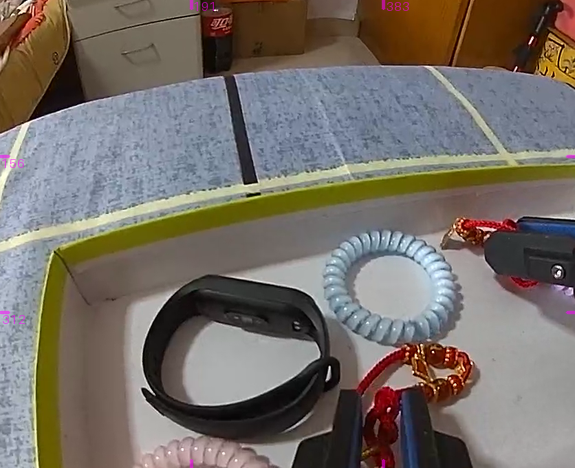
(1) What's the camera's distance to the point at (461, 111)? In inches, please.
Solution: 10.4
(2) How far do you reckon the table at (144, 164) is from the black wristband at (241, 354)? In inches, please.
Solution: 5.1
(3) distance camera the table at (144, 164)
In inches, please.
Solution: 8.8
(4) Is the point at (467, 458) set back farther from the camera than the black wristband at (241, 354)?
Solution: Nope.
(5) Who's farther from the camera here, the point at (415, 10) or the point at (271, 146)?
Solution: point at (415, 10)
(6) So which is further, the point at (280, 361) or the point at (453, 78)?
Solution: point at (453, 78)
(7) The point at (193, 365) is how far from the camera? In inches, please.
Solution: 5.7
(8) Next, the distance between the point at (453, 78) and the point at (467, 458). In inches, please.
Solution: 11.7
